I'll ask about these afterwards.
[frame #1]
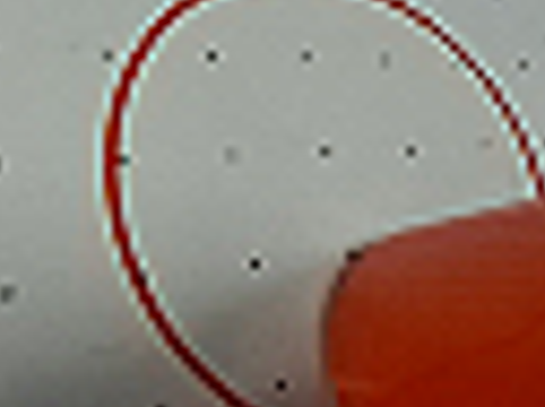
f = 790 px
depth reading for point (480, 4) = 23.0 cm
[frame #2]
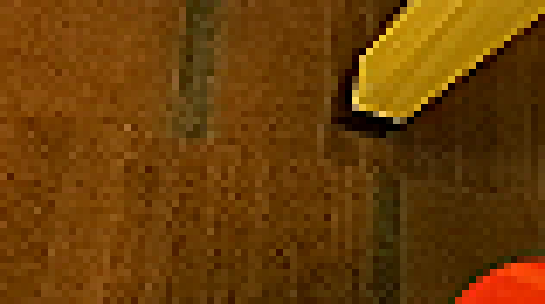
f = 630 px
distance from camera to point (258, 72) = 93.2 cm
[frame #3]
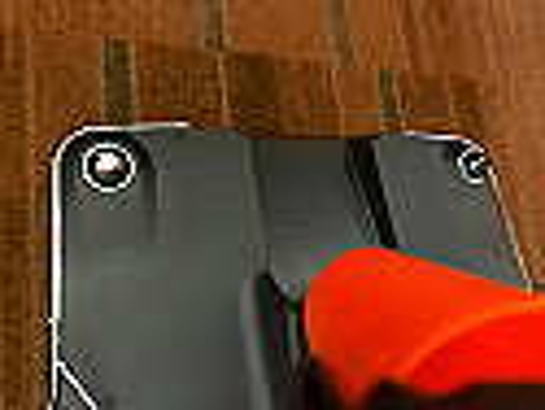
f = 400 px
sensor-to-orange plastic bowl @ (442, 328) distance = 10.9 cm
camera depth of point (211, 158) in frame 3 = 47.9 cm
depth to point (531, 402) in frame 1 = 12.1 cm
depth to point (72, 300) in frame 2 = 77.1 cm
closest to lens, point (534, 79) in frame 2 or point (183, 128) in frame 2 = Point (183, 128) in frame 2
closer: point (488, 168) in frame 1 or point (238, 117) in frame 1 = Point (238, 117) in frame 1
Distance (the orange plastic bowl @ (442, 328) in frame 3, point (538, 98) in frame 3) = 123.5 cm
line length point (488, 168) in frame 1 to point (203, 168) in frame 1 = 8.2 cm
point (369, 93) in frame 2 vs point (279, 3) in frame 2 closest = Point (369, 93) in frame 2
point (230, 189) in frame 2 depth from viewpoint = 86.0 cm
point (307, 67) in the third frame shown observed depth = 88.8 cm
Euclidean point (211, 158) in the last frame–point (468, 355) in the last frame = 37.5 cm
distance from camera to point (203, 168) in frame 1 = 17.2 cm
